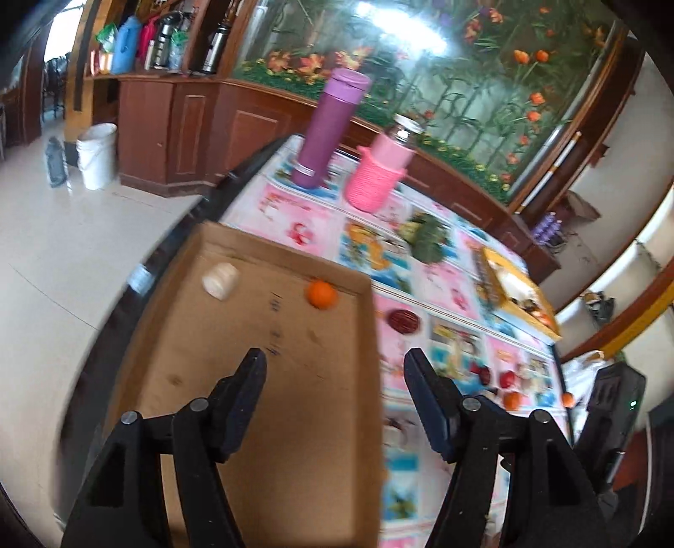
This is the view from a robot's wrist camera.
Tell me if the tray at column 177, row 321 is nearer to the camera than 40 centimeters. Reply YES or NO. YES.
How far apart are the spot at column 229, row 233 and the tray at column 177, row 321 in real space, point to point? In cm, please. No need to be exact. Approx. 11 centimeters.
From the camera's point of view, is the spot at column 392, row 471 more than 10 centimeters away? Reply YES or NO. YES.
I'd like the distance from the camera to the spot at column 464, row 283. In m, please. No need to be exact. Approx. 0.46 meters.
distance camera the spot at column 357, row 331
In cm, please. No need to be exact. Approx. 29 centimeters.
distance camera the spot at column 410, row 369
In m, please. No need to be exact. Approx. 0.10 meters.
